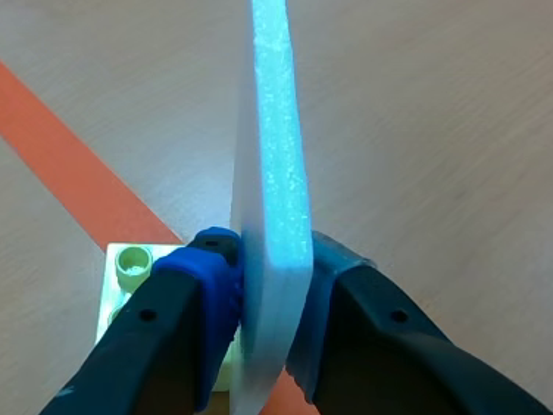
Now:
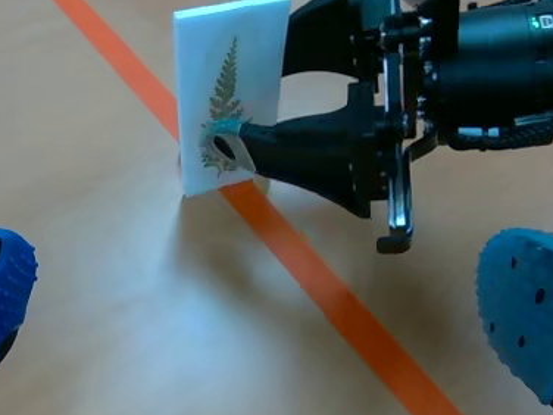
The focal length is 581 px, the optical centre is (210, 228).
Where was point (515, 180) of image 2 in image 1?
out of view
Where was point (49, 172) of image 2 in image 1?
out of view
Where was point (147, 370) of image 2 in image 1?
out of view
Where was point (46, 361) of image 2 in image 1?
out of view
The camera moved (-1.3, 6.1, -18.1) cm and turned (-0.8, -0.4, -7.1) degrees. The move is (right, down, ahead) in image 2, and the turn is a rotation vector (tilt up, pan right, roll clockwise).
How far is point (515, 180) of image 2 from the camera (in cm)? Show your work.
Match in image 1: out of view, so can't triangulate
Depth by eye ~ 33.8 cm
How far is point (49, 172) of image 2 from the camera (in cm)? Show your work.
Match in image 1: out of view, so can't triangulate
Depth by eye ~ 33.6 cm
